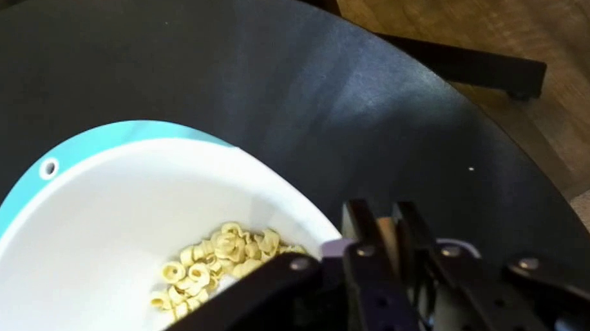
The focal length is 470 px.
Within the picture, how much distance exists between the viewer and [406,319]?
0.294 ft

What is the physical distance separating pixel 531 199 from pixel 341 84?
19.8cm

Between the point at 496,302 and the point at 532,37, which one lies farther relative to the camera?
the point at 532,37

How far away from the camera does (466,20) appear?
1.208m

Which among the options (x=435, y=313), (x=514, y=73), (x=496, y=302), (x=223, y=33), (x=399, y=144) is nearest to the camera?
(x=496, y=302)

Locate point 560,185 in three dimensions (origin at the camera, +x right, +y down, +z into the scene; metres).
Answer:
(0.625, 0.048, 1.108)

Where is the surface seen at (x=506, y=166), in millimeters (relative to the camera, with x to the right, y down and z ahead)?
(182, 1, 406)

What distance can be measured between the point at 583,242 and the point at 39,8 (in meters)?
0.609

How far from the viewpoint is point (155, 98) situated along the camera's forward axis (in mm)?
505

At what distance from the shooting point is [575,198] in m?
1.095

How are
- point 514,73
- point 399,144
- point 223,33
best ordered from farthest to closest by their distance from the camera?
1. point 514,73
2. point 223,33
3. point 399,144

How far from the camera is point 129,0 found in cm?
52.9

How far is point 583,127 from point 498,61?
25.3cm

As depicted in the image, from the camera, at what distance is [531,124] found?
3.737 feet

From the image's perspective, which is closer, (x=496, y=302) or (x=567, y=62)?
(x=496, y=302)

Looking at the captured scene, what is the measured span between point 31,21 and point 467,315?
1.985ft

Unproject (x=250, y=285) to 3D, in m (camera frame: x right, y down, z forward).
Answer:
(-0.010, 0.028, 0.110)

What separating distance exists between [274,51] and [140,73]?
15.0 cm

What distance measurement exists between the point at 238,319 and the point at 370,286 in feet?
0.096

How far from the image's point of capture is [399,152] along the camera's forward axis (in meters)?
0.432

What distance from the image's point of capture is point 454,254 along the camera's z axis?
0.121 metres

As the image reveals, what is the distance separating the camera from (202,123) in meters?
0.487
